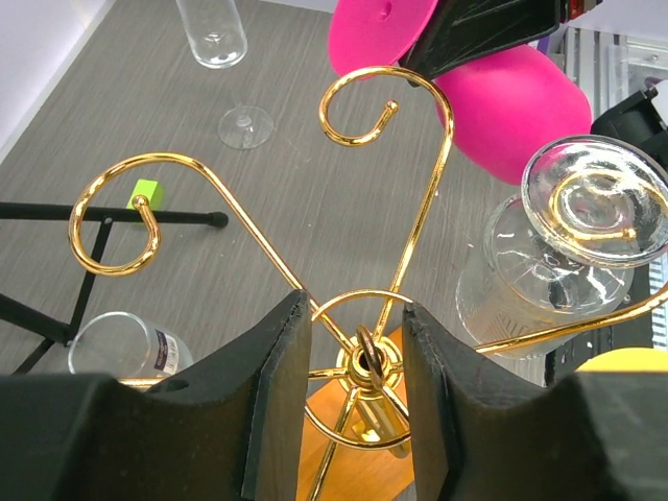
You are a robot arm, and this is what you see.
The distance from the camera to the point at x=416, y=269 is 51.9 cm.
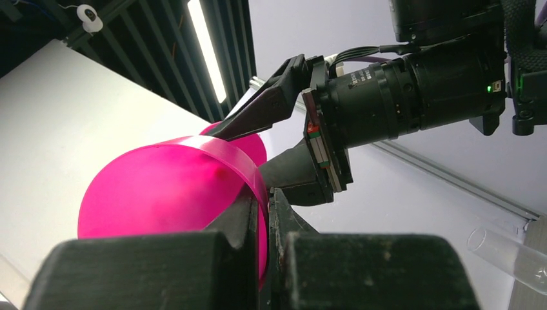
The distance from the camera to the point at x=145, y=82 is 197.1 cm.
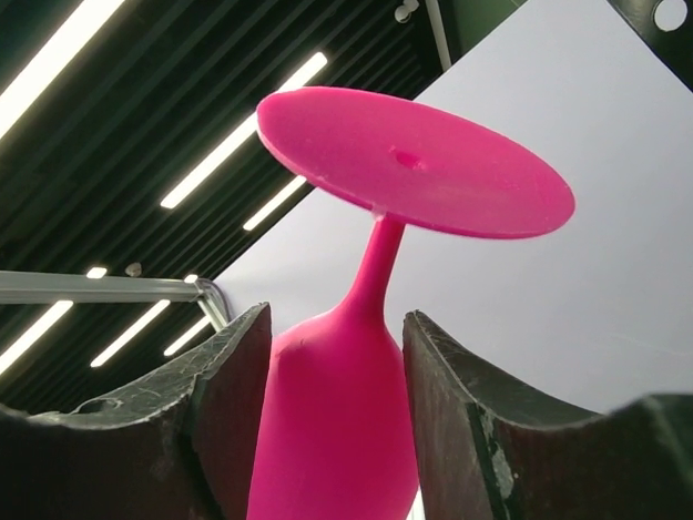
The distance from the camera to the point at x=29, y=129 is 168.4 cm.
